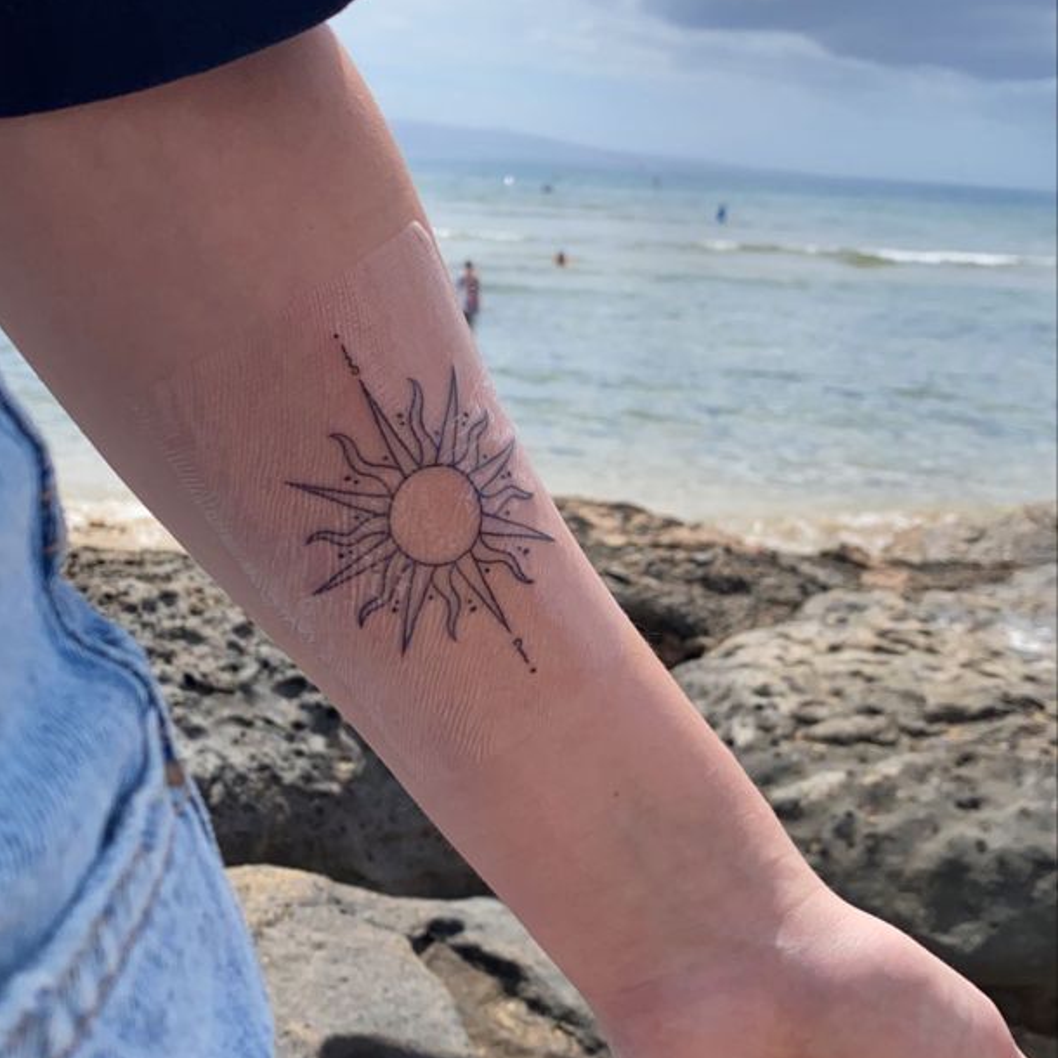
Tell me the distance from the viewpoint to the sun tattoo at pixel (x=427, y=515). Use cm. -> 51.7 cm
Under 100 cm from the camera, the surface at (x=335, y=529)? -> yes
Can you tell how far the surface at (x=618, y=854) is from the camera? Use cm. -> 51.8 cm
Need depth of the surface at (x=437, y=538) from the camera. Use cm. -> 51.7 cm
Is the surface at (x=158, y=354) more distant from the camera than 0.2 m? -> yes
